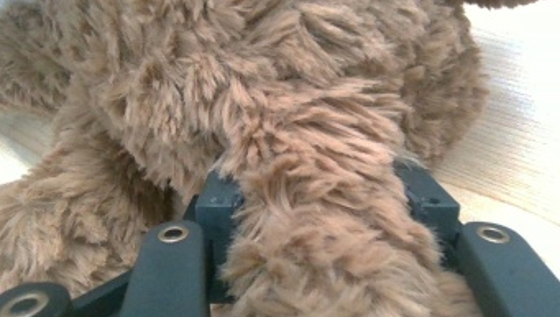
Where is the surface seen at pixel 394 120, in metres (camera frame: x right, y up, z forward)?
(0.027, 0.009, 0.083)

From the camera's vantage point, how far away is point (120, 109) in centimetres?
9.3

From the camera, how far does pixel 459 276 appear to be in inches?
2.72

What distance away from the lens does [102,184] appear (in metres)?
0.115

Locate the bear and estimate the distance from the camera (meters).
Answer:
(261, 81), 0.081 meters

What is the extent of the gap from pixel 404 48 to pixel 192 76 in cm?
5.1

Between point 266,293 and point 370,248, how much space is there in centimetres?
2.0

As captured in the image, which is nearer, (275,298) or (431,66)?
(275,298)

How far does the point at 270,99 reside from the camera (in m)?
0.080

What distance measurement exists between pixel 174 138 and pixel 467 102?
0.092 metres

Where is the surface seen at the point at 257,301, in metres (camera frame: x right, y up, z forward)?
(-0.004, -0.025, 0.063)

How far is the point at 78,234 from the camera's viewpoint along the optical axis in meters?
0.101

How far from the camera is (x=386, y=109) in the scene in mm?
83

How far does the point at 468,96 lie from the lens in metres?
0.115

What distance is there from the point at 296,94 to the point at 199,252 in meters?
0.039

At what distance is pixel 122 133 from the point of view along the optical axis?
0.324 ft

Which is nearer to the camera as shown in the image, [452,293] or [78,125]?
[452,293]
